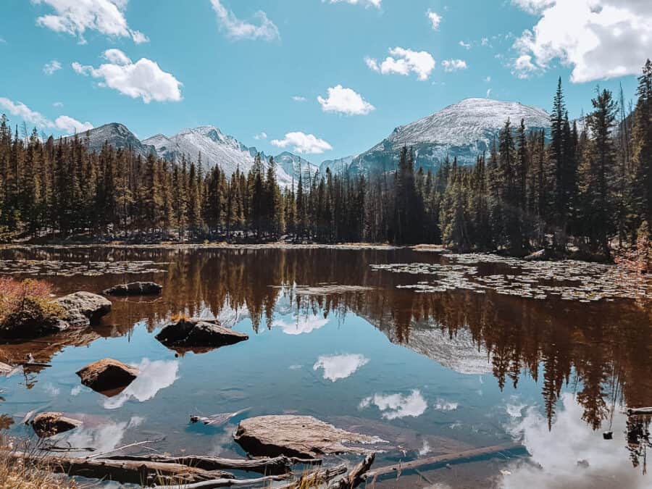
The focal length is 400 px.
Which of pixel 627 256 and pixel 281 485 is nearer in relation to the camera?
pixel 281 485

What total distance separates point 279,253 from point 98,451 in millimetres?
60175

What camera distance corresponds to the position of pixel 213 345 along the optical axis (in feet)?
47.8

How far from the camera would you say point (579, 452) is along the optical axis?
7.51 m

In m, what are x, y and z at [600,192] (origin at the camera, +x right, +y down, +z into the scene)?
(34.08, -6.47, 49.94)

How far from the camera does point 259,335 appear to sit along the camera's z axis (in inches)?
638

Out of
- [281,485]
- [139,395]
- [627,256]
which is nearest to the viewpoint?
[281,485]

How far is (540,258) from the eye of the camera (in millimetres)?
52156

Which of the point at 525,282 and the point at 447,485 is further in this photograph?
the point at 525,282

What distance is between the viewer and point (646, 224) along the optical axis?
4000cm

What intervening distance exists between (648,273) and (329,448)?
128 feet

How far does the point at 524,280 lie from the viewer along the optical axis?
103ft

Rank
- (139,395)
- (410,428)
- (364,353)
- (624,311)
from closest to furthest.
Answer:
(410,428) < (139,395) < (364,353) < (624,311)

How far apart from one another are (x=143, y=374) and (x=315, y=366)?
196 inches

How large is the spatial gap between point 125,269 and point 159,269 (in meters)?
2.97

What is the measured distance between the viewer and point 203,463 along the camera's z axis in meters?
6.49

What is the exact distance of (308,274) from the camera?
3762 centimetres

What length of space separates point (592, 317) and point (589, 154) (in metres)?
45.7

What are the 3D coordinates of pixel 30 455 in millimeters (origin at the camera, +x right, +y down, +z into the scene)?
(-3742, 2666, 5094)

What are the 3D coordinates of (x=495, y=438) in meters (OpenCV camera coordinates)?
(3.36, 3.84, 7.96)

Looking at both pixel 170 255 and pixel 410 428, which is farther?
pixel 170 255

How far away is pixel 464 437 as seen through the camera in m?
8.03

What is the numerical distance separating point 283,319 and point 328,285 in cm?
1170
